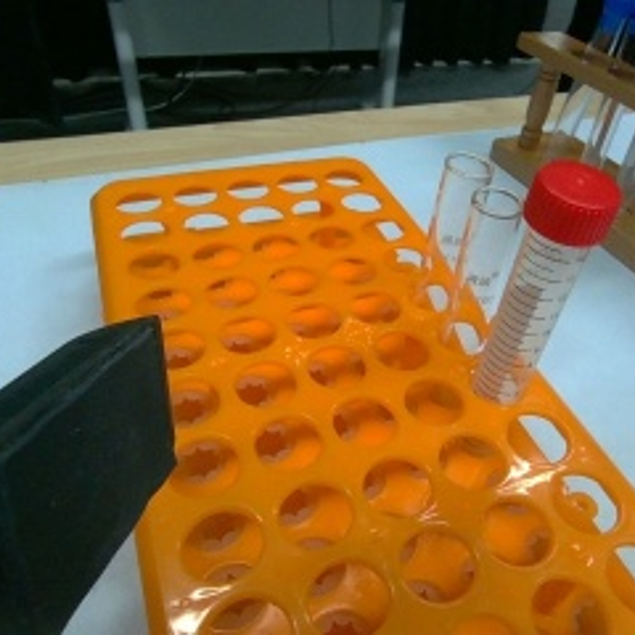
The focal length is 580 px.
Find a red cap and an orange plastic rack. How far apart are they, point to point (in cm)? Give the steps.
Red cap: at (572, 197), depth ≈ 12.8 cm
Orange plastic rack: at (374, 506), depth ≈ 14.5 cm
Difference across the image ≈ 8.7 cm
Depth difference = 14.5 - 12.8 = 1.7 cm
Straight-line distance = √(difference across the image² + depth difference²) = √(8.7² + 1.7²) = 8.9 cm
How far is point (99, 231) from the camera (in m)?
0.218
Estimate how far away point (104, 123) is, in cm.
171.2
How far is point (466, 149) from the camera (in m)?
0.421
